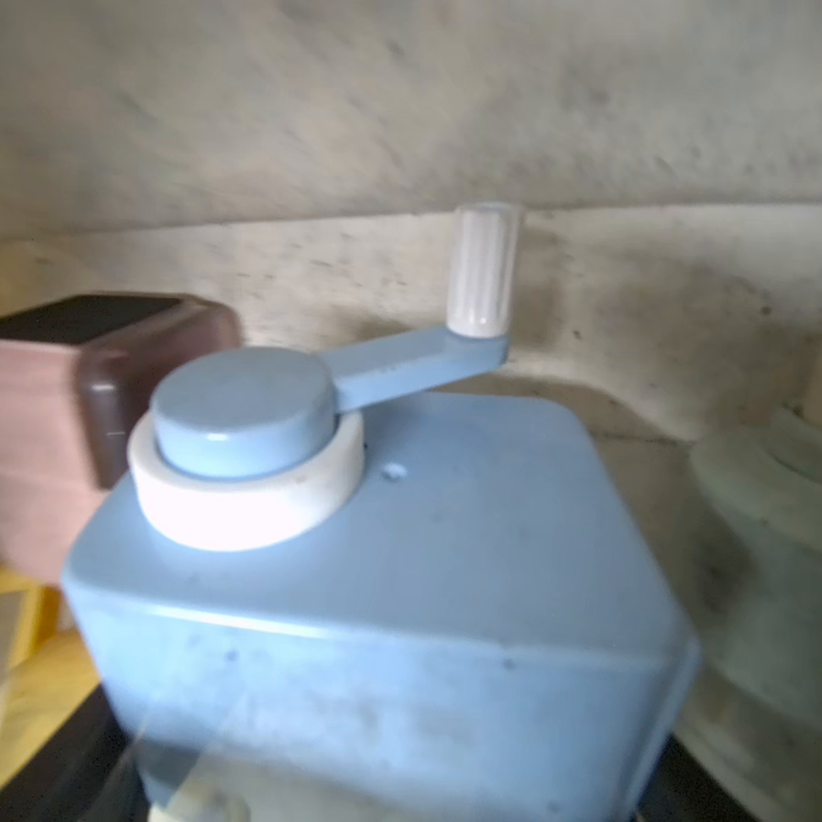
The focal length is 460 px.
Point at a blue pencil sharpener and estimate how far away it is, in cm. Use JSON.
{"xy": [369, 592], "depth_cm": 5.4}
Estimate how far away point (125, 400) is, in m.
0.121
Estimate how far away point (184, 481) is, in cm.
5.9
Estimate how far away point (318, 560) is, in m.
0.058
